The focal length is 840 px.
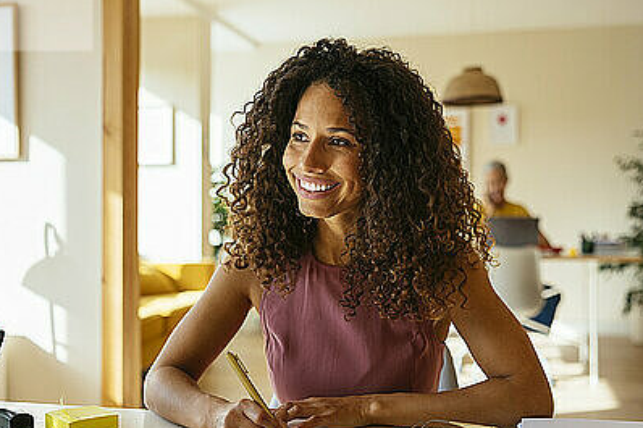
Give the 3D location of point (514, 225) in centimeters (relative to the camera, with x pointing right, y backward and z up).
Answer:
(103, -450, -6)

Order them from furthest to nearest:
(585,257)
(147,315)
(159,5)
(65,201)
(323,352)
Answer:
(159,5)
(585,257)
(147,315)
(65,201)
(323,352)

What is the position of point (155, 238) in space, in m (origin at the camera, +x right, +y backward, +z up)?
(-1.39, -7.08, -0.20)

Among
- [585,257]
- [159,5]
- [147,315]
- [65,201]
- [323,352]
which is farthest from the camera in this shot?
[159,5]

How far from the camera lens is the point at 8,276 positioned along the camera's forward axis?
3.33 meters

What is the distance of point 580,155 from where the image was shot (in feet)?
24.6

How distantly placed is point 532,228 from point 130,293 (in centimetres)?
226

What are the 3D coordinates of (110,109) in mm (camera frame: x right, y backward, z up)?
(-797, -3222, 396)

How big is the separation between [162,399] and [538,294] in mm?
3459

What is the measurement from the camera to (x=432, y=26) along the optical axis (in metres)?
7.60

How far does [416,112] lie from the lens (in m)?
1.61

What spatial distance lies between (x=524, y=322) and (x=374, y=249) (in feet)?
11.4

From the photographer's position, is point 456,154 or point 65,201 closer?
point 456,154

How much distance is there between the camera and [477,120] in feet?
25.6

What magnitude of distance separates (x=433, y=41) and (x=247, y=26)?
1726 millimetres

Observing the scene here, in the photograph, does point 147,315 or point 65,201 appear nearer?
point 65,201

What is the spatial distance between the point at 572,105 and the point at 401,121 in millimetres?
6366

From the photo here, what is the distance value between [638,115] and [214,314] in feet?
21.5

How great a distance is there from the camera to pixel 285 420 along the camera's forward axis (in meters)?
1.30

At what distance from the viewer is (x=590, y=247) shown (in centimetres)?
618

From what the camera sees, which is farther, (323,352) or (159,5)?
(159,5)

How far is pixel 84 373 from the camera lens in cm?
323

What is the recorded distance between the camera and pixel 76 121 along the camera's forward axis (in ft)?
10.7
